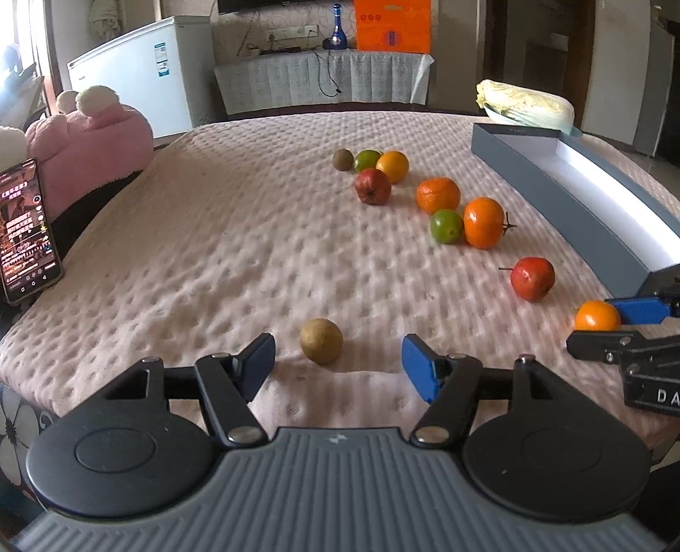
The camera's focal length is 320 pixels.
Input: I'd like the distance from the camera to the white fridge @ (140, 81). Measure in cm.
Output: 126.4
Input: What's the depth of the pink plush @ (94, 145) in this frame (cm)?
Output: 28.1
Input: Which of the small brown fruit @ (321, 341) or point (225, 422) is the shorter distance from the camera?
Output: point (225, 422)
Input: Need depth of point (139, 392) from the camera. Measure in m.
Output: 0.076
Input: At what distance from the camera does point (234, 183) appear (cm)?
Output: 33.5
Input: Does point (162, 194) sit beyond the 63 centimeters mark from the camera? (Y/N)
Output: N
